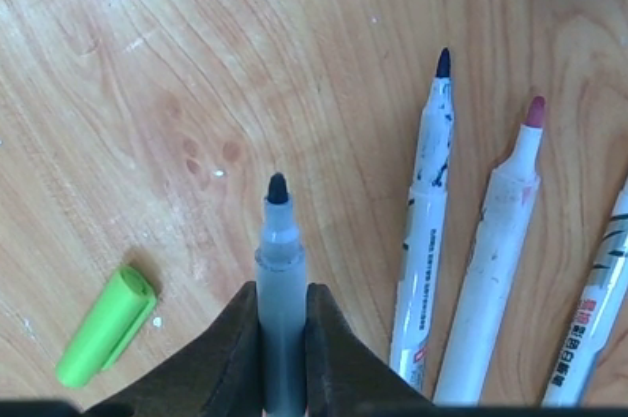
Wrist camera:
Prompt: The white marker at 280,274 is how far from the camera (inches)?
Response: 4 in

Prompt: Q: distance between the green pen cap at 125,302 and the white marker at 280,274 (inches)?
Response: 3 in

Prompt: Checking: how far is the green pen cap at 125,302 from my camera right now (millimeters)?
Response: 170 mm

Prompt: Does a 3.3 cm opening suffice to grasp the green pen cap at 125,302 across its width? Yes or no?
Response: Yes

